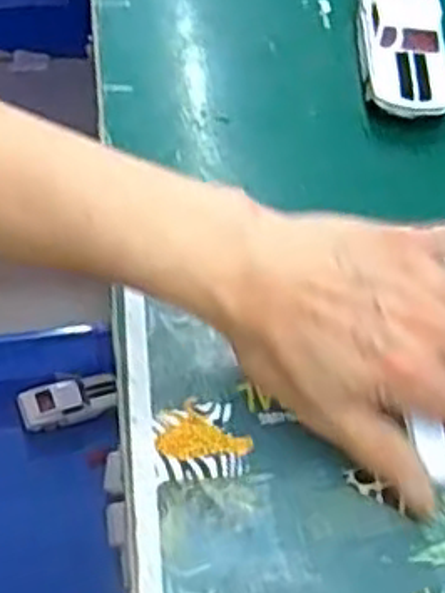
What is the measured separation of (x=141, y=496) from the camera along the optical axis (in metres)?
0.42

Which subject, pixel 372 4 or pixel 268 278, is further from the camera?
pixel 372 4

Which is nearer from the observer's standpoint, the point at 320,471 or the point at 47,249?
the point at 47,249

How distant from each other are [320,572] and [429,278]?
0.442ft

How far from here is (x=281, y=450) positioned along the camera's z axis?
44.1 cm

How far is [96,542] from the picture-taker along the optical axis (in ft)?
3.82

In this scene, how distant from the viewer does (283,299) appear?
400mm

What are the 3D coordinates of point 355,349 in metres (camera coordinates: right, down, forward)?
(0.057, 0.023, 0.402)

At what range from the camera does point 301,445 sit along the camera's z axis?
44.5 centimetres

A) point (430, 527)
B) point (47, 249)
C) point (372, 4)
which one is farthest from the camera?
point (372, 4)

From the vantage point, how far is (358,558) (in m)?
0.41

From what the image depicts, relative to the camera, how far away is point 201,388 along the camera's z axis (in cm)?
46.6

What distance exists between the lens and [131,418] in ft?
1.47

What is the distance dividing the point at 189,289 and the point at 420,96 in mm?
251

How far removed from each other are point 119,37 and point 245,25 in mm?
87

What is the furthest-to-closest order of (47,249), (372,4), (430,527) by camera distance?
1. (372,4)
2. (430,527)
3. (47,249)

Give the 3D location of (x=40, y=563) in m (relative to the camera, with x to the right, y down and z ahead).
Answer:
(-0.213, 0.315, 1.148)

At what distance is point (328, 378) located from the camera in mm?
408

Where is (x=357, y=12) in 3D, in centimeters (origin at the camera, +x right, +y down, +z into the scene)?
(9.2, -19.5, 63.9)

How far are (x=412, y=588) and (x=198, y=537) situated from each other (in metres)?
0.09

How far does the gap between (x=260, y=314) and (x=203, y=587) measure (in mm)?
115

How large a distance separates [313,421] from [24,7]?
1.61 meters

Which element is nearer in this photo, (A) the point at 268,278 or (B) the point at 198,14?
(A) the point at 268,278
